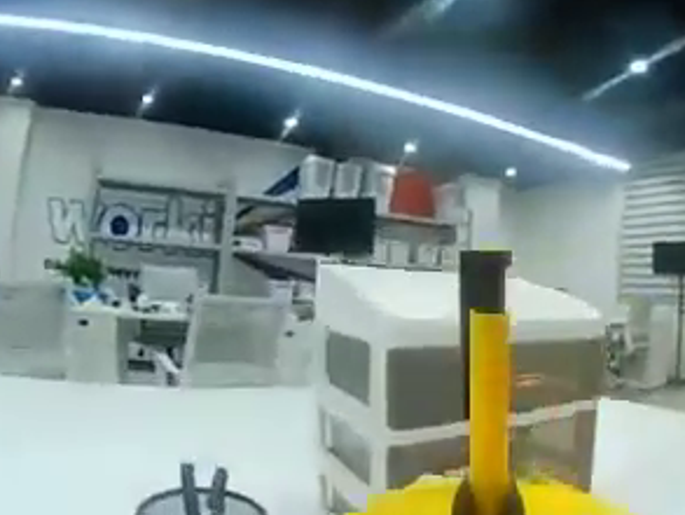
Can you tell how far the surface at [202, 200] is from the camera?
Options: 1020 cm | 2034 cm | 511 cm

511 cm

Can you tell how far the surface at [111, 73] is from the camera?
Options: 242 cm | 423 cm

423 cm

Can you tell how far the surface at [634, 200] is from the camera?
Options: 944 cm | 244 cm | 480 cm

480 cm

Can you tell how far the surface at [237, 263] is from the camera?
Options: 129 cm | 65 cm | 510 cm | 257 cm

510 cm

Can you tell how far the surface at [239, 87] is from the camera?
Options: 817 cm | 1479 cm | 451 cm

451 cm

Can you tell how far the surface at [503, 160] is from the camera?
Options: 236 cm | 365 cm | 152 cm | 564 cm

564 cm

Next, the distance between the surface at [111, 73] and the surface at [234, 8].
Options: 186 cm | 114 cm | 301 cm

186 cm

Quick one: depth of the surface at [234, 8]?
Options: 133 cm | 315 cm | 87 cm | 205 cm

315 cm

